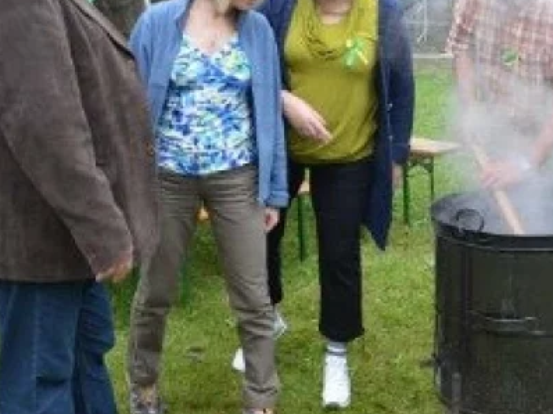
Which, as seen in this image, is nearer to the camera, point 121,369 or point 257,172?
point 257,172

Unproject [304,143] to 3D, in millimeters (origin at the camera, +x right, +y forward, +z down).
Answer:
(101, 3620, -231)

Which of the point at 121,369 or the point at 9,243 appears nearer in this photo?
the point at 9,243

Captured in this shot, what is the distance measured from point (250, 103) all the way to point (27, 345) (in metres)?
1.11

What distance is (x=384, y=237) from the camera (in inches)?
145

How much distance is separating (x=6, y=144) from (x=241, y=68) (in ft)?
3.20

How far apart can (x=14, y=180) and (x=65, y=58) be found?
35 centimetres

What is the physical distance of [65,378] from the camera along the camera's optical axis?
282 cm

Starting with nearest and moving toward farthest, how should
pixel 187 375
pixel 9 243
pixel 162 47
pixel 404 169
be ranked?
1. pixel 9 243
2. pixel 162 47
3. pixel 187 375
4. pixel 404 169

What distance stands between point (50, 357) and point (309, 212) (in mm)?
3878

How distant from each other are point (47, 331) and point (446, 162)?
5.07 meters

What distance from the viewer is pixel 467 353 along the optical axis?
3.23m

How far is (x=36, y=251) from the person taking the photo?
8.59 ft

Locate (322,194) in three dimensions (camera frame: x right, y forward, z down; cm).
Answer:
(17, 371, -5)

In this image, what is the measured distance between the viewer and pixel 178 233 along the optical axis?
11.4ft

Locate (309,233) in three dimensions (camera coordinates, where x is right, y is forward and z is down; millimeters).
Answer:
(210, 6232, 164)

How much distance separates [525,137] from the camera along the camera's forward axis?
3710mm

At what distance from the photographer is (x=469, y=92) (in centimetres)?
385

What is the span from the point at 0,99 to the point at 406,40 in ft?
5.45

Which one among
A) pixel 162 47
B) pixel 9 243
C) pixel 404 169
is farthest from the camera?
pixel 404 169

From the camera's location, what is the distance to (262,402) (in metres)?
3.64

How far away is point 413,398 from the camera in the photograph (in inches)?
156

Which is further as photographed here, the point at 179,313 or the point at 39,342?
the point at 179,313
